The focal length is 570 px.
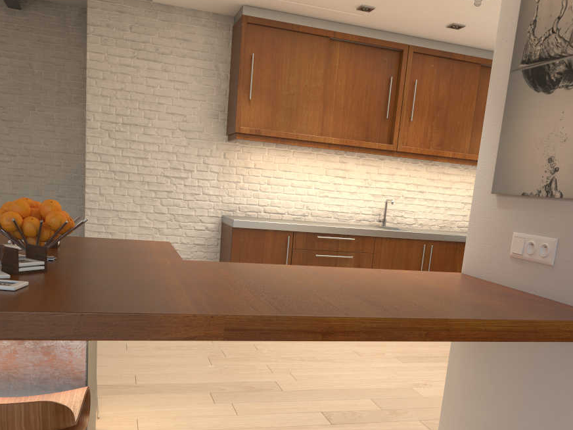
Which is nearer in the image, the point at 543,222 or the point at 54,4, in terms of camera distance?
the point at 543,222

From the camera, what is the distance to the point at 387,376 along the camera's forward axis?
3.96 meters

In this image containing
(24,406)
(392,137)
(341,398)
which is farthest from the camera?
(392,137)

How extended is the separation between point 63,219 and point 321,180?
14.4 ft

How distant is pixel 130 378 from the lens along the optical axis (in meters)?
3.50

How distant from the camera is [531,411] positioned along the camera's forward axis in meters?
2.24

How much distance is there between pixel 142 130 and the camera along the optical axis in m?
5.73

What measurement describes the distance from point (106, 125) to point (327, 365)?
3.18 metres

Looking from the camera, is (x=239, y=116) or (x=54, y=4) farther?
(x=54, y=4)

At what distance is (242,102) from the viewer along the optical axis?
5.56m

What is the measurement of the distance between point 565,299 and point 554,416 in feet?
1.51

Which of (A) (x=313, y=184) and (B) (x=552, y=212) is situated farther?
(A) (x=313, y=184)

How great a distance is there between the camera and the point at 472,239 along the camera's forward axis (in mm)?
2777

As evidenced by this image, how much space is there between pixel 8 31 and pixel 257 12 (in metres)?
3.07

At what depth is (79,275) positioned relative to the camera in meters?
1.90

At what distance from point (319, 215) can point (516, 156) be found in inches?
152

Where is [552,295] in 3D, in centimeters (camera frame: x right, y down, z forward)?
(105, 31, 222)

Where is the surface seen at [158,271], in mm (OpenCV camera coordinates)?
(-472, 207, 2110)

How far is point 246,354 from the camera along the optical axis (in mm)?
4222

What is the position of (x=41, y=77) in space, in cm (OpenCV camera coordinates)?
(-278, -153, 690)

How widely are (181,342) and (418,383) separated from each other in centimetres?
183

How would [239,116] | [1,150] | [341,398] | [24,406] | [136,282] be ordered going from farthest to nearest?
[1,150]
[239,116]
[341,398]
[136,282]
[24,406]

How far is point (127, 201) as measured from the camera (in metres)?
5.73
